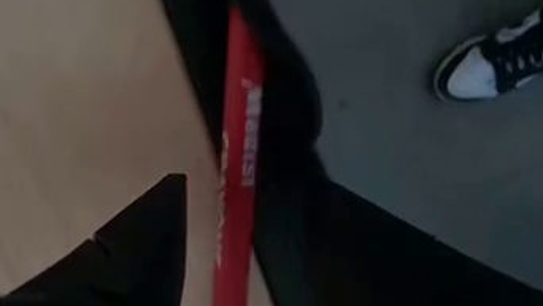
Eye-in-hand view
Farther one, pixel (223, 200) or pixel (380, 219)? Reply in plain English. Out of pixel (223, 200) and pixel (380, 219), the one further from the camera is pixel (223, 200).
At what distance from the camera does pixel (188, 137) appear? Reply in plain English. The depth of pixel (188, 137) is 123 mm.
Depth of the red crayon seen at (237, 111) from the viewer? Reply in plain English. The red crayon seen at (237, 111) has a depth from the camera of 116 mm.
What's the camera's distance to pixel (134, 145)? Reply in plain English. Pixel (134, 145) has a depth from the camera of 122 mm.
For my depth test, please say which of pixel (458, 279) and pixel (15, 227) is the farther object. Reply in plain English. Looking at pixel (458, 279) and pixel (15, 227), the one further back is pixel (15, 227).
How far back from the lens is pixel (254, 165)? Reply in plain English. Judging by eye, pixel (254, 165) is 121 mm from the camera.
